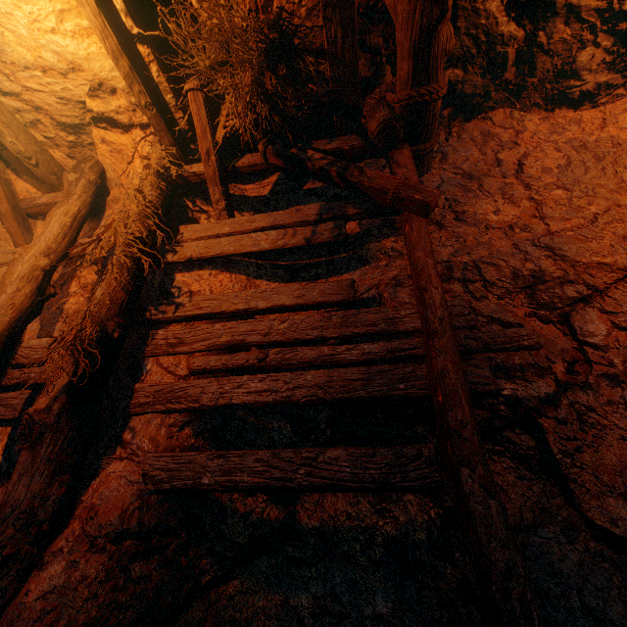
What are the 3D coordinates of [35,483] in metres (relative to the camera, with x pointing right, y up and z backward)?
(-1.71, -1.04, -1.93)

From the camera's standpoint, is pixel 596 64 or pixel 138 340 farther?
pixel 596 64

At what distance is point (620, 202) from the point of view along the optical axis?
9.55 ft

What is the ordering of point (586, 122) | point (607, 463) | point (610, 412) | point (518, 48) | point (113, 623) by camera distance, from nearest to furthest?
point (113, 623) → point (607, 463) → point (610, 412) → point (518, 48) → point (586, 122)

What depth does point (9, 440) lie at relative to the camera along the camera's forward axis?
2.96m

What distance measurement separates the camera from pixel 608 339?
2275mm

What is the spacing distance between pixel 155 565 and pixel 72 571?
42cm

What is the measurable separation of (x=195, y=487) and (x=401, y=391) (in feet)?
4.88

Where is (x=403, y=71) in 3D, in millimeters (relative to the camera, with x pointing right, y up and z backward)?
(734, 1985, -2566)

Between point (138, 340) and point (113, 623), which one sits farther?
point (138, 340)

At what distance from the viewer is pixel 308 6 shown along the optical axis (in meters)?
2.81

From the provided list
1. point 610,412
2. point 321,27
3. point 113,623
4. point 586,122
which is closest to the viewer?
point 113,623

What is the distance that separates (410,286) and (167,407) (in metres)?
2.22

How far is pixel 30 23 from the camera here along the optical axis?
9.27 ft

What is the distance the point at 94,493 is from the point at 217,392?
98cm

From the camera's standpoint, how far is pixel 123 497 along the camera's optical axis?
2.02 meters

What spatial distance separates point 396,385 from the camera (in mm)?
2143

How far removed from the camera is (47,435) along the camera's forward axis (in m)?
2.05

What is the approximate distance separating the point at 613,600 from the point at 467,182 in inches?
134

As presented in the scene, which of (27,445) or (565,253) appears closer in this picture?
(27,445)

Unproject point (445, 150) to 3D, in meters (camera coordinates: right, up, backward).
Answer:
(1.56, 1.93, -3.71)

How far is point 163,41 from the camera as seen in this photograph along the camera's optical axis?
2.80 meters

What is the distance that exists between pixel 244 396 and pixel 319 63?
3.31m
